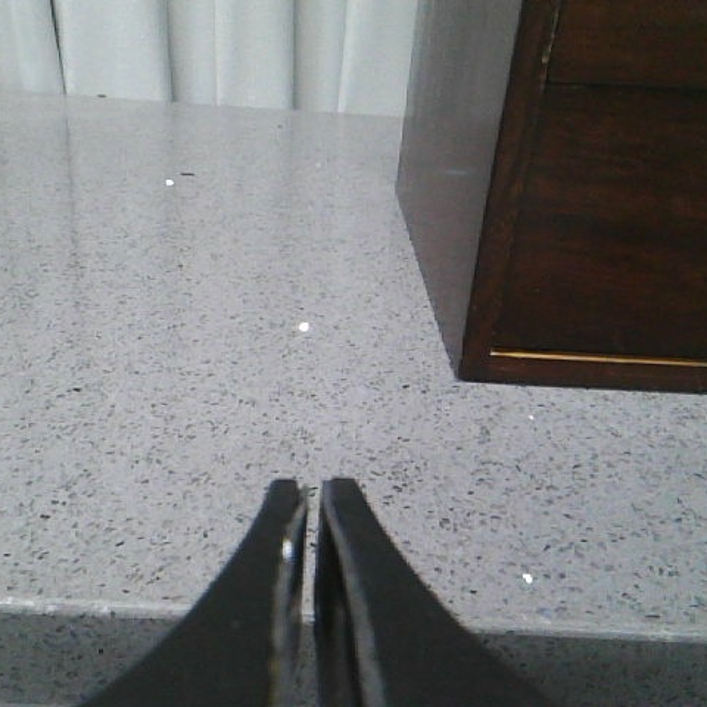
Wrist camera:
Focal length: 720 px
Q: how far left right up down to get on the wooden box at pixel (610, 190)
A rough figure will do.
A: Right: 0.11 meters, up: 0.03 meters
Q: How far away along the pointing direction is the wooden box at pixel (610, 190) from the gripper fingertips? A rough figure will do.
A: ~0.16 meters
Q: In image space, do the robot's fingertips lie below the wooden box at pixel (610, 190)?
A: Yes
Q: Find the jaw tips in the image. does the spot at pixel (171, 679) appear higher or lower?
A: Lower
